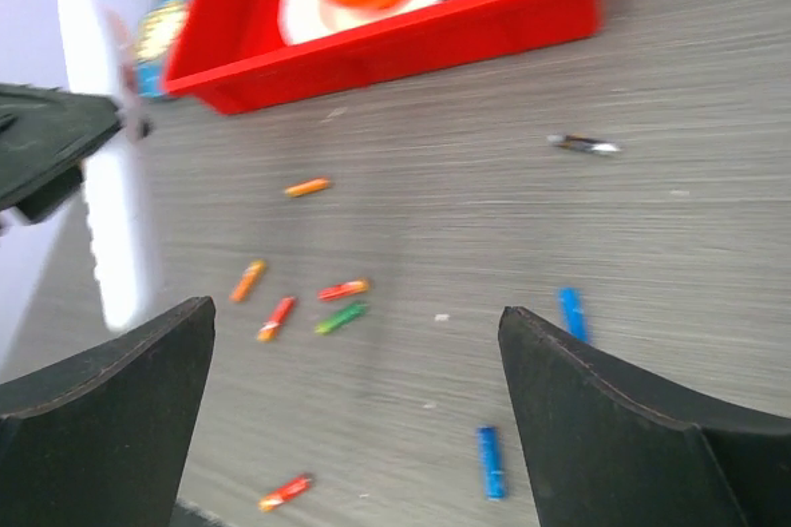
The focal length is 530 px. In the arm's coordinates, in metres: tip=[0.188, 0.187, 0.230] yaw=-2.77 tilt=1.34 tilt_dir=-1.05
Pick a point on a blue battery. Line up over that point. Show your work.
Blue battery: at (489, 440)
Spot straight below the gripper: (547, 408)
Offset right in the image ~ -0.036 m
Offset up in the image ~ -0.018 m
Image right, in the arm's axes = (cos(yaw), sin(yaw)) = (cos(-2.77), sin(-2.77)) = (-0.932, -0.363)
Image up, in the arm's axes = (-sin(yaw), cos(yaw)) = (0.363, -0.932)
Move = offset right * image right + offset up * image up = -0.036 * (-0.932, -0.363) + (-0.018) * (0.363, -0.932) = (0.027, 0.030) m
Goal = tip + move = (0.188, 0.187) + (0.027, 0.030) = (0.215, 0.217) m
Length of the move = sqrt(0.027**2 + 0.030**2) = 0.040 m
Lined up to begin with (within 0.02 m)? 0.040 >= 0.02, so no
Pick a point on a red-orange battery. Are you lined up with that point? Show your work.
Red-orange battery: at (301, 483)
Spot straight below the gripper: (547, 408)
Offset right in the image ~ -0.178 m
Offset up in the image ~ -0.043 m
Image right, in the arm's axes = (cos(yaw), sin(yaw)) = (cos(-2.77), sin(-2.77)) = (-0.932, -0.363)
Image up, in the arm's axes = (-sin(yaw), cos(yaw)) = (0.363, -0.932)
Move = offset right * image right + offset up * image up = -0.178 * (-0.932, -0.363) + (-0.043) * (0.363, -0.932) = (0.150, 0.105) m
Goal = tip + move = (0.188, 0.187) + (0.150, 0.105) = (0.338, 0.292) m
Length of the move = sqrt(0.150**2 + 0.105**2) = 0.183 m
Lined up (within 0.02 m)? 0.183 >= 0.02, so no
